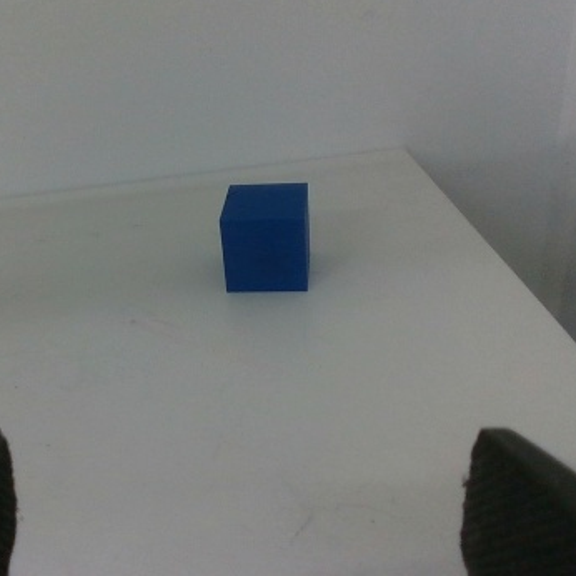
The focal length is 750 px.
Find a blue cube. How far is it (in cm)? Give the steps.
Pixel: (265, 237)
Opposite edges: (264, 183), (264, 292)
Apparent size = 292 − 183 = 109 px
Real size ≈ 6.7 cm
Depth = focal length × real size ÷ apparent size = 750 × 6.7 ÷ 109 = 46.1 cm
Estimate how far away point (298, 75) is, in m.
0.60
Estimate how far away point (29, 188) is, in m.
0.64
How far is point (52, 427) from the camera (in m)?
0.37
